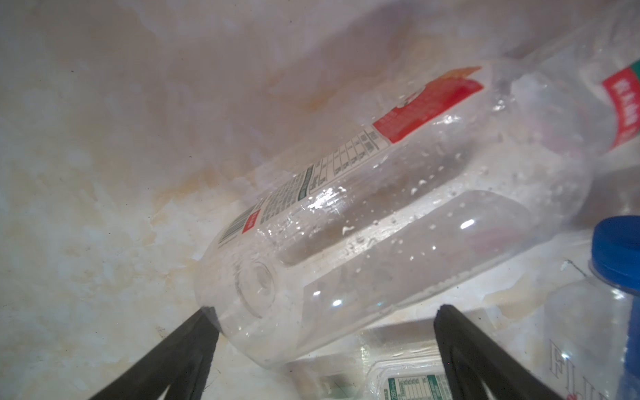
[request] checking depth order, the spot at (131, 63) or the spot at (465, 326) nearer the camera?
[reply] The spot at (465, 326).
[request] Please give distance of the spot at (192, 269) from the spot at (123, 145).
[reply] 8.6 cm.
[request] Estimate the camera's range to the spot at (192, 269).
[reply] 16.7 cm.
[request] How much distance separates the camera from the spot at (190, 263)?
[reply] 16.6 cm.
